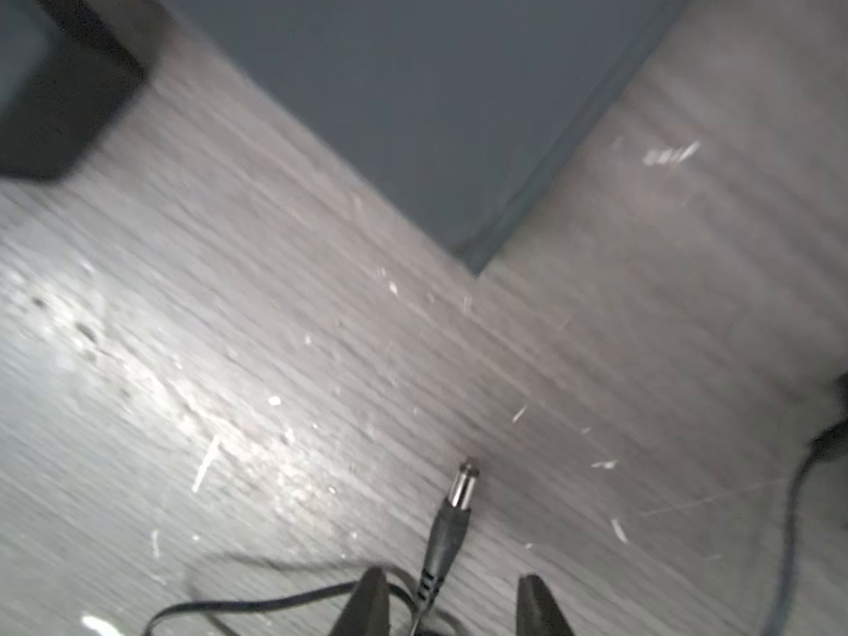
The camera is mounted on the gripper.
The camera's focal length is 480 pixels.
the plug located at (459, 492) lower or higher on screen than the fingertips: Higher.
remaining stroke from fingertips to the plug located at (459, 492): 3 centimeters.
